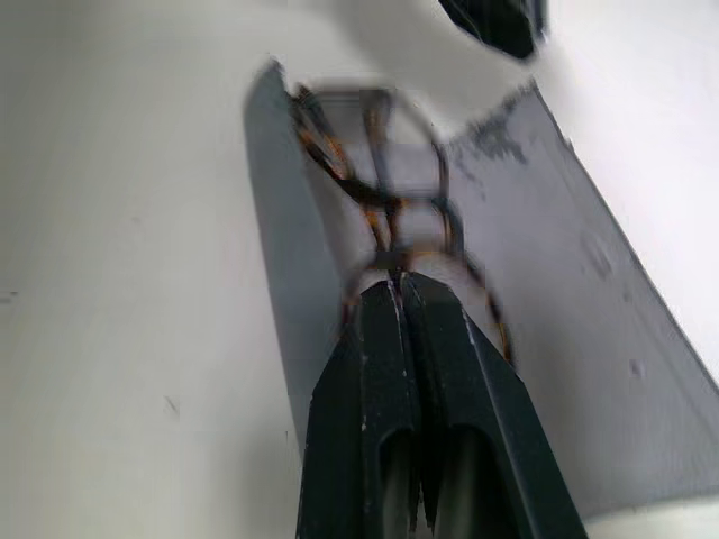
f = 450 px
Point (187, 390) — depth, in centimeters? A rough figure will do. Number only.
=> 12
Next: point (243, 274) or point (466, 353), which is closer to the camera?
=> point (466, 353)
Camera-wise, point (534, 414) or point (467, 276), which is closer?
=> point (534, 414)
